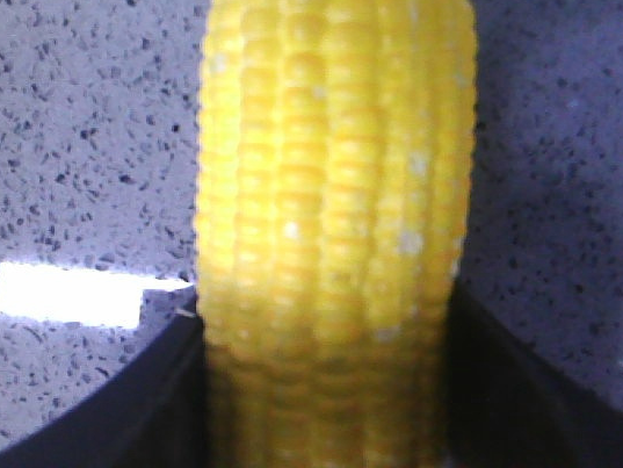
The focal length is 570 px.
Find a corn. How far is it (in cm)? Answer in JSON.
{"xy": [337, 96], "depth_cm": 8.6}
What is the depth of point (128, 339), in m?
0.140
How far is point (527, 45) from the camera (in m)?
0.135
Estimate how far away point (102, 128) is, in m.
0.138
